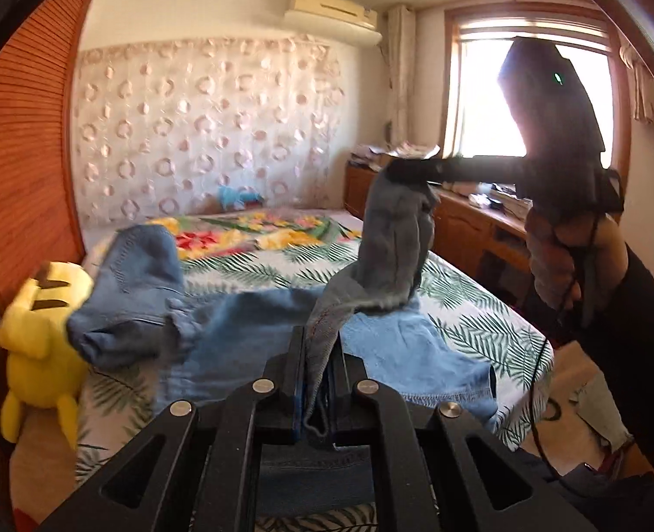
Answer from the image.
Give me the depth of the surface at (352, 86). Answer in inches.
About 75.6 in.
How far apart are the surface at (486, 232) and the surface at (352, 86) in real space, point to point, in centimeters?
About 163.6 cm.
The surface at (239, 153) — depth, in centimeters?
About 180.6 cm.
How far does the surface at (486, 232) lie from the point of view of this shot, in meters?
About 1.235 m.
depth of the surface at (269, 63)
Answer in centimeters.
About 155.0 cm.
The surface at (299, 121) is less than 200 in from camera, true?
Yes.
